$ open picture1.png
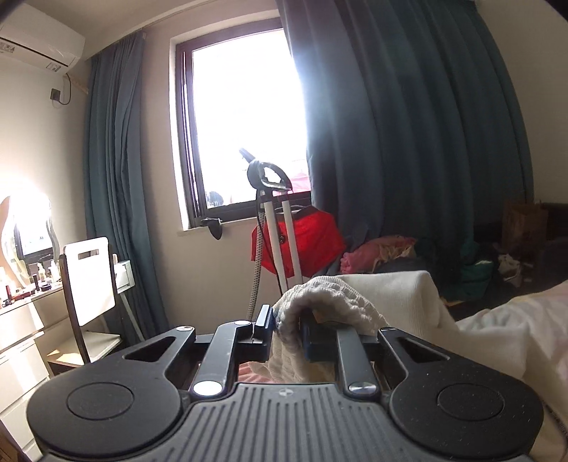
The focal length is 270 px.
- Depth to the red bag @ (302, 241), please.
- 1.1 metres
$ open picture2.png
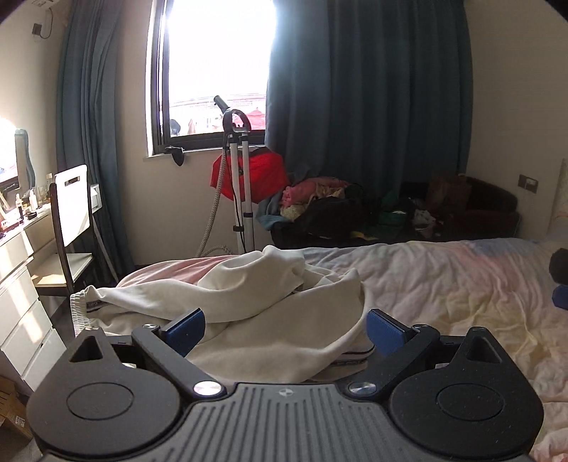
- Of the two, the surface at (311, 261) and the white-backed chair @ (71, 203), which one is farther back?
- the white-backed chair @ (71, 203)
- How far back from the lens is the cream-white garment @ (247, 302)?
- 0.5 metres
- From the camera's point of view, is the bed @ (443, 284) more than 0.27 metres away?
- yes
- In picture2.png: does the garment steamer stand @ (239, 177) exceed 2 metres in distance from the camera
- no
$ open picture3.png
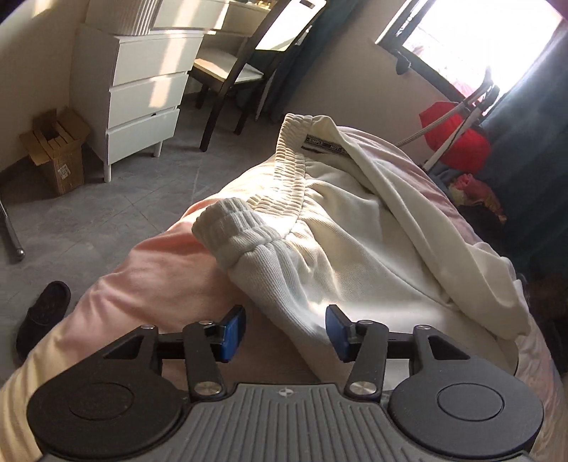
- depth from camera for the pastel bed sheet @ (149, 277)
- 0.2 metres
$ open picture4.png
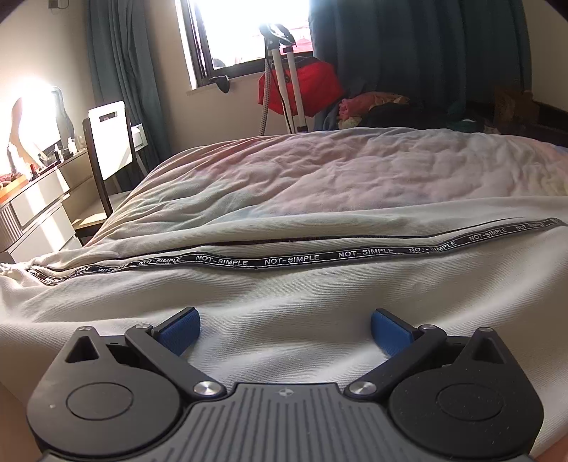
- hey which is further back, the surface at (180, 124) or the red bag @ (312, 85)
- the surface at (180, 124)
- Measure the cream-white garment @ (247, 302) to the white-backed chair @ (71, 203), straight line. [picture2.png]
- 1.2 metres
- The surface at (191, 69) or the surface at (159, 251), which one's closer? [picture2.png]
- the surface at (191, 69)
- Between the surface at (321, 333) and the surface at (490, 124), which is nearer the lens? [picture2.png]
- the surface at (321, 333)
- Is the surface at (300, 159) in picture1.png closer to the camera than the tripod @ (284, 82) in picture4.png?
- no
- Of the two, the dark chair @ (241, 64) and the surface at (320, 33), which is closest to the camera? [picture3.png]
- the dark chair @ (241, 64)
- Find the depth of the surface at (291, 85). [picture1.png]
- 1.5 metres
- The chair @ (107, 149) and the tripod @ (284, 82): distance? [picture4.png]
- 0.9 metres
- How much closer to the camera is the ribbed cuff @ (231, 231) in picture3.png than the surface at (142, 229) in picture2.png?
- 1.6 metres
